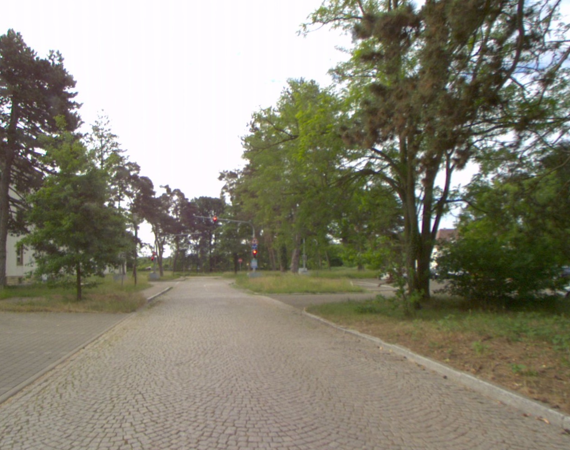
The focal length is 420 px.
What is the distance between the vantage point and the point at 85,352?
27.1 ft

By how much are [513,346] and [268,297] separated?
17.3 m

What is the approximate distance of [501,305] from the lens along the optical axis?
13716 millimetres

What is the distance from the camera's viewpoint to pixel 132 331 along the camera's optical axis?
35.5 ft

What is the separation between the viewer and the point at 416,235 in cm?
1360

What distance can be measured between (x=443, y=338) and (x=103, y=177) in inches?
587

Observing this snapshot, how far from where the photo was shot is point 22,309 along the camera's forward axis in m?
14.0

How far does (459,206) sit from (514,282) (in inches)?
202

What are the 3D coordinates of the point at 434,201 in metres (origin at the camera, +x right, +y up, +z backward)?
(4.58, 0.65, -14.99)

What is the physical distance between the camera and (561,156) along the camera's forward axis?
483 inches

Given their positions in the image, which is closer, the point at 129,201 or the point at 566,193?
the point at 566,193

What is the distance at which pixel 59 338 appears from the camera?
9.55m

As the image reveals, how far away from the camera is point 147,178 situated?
210ft

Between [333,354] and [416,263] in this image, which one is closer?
[333,354]

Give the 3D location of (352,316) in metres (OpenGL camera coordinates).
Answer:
(1.83, -2.70, -12.66)

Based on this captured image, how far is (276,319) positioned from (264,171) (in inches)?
237

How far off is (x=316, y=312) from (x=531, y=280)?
5.91m

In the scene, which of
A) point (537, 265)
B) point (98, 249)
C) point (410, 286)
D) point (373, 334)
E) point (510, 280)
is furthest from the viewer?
point (98, 249)

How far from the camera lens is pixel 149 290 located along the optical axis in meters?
28.9

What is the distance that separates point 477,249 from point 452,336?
6.90m

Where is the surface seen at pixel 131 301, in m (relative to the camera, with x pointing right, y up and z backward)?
(-6.35, -3.11, -15.98)

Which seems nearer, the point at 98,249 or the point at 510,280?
the point at 510,280

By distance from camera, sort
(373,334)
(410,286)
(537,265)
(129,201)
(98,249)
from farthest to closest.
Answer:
(129,201)
(98,249)
(410,286)
(537,265)
(373,334)
